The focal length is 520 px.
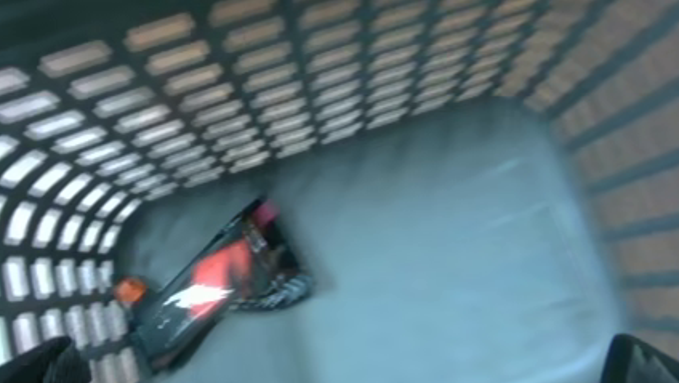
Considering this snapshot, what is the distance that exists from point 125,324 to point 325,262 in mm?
150

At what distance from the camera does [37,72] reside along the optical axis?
0.684 ft

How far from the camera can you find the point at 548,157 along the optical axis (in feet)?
1.33

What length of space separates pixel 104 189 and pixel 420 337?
0.25 metres

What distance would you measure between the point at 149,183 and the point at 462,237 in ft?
0.77

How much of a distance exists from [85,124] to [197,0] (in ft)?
0.34

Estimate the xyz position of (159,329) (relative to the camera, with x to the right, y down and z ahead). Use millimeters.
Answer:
(-127, 97, 369)

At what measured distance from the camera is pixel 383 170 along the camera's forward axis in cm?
40.8

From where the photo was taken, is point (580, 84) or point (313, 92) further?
point (580, 84)

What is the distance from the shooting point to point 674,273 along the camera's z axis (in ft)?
1.07

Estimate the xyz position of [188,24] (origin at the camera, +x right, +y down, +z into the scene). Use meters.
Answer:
(-0.062, -0.068, 0.211)

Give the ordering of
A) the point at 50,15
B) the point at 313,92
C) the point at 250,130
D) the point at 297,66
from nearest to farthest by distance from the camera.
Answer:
the point at 50,15 < the point at 297,66 < the point at 313,92 < the point at 250,130

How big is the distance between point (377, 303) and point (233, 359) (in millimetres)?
115

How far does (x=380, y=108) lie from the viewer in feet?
1.21

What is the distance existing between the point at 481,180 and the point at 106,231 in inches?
11.09

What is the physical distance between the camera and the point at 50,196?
0.30 metres

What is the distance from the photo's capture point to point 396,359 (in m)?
0.39

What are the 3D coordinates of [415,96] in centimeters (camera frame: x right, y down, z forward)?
(5.4, -6.6, 36.3)

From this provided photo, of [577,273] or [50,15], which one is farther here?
[577,273]

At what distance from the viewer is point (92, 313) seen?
342 mm

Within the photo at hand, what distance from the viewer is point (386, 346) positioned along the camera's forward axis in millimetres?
388

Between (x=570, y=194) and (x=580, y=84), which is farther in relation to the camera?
(x=570, y=194)

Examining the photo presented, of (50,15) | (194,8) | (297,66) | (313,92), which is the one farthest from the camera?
(313,92)
